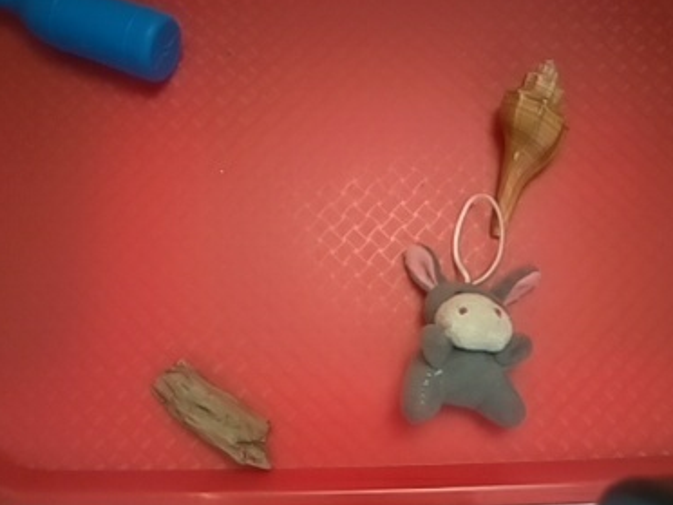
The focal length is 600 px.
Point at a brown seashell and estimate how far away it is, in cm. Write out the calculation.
Position in the image: (527, 131)
Opposite edges: (503, 141), (559, 142)
Size in pixels = √((559 − 503)² + (142 − 141)²) = 56 px
Real size ≈ 2.6 cm
Depth = focal length × real size / size in pixels = 600 × 2.6 / 56 = 27.9 cm
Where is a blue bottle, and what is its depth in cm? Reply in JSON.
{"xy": [82, 24], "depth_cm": 27.3}
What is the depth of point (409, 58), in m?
0.295
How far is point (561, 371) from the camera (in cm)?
28.2
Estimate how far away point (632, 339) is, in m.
0.285
